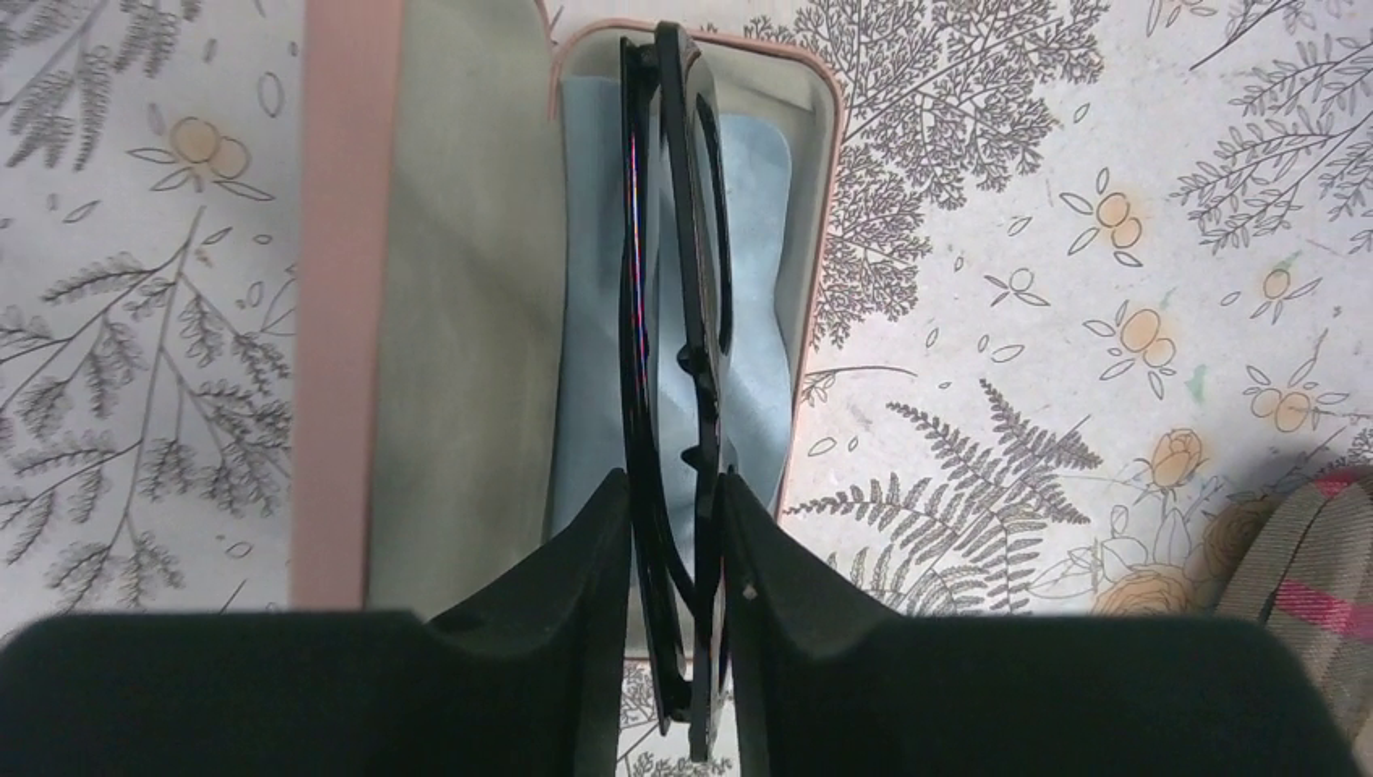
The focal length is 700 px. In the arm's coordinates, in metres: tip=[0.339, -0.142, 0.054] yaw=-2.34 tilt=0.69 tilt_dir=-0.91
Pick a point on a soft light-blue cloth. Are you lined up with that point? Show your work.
Soft light-blue cloth: at (588, 449)
Spot straight below the gripper: (679, 483)
Error right in the picture ~ -0.020 m
Error up in the picture ~ -0.003 m
Picture right, in the arm's axes = (cos(yaw), sin(yaw)) = (cos(-2.34), sin(-2.34)) = (-0.696, -0.718)
Picture up, in the arm's axes = (-sin(yaw), cos(yaw)) = (0.718, -0.696)
Move = error right * picture right + error up * picture up = -0.020 * (-0.696, -0.718) + (-0.003) * (0.718, -0.696) = (0.012, 0.016) m
Goal = tip + move = (0.339, -0.142) + (0.012, 0.016) = (0.351, -0.126) m
Length of the move = sqrt(0.012**2 + 0.016**2) = 0.02000 m
Lined up (within 0.02 m)? 0.02000 >= 0.02, so no
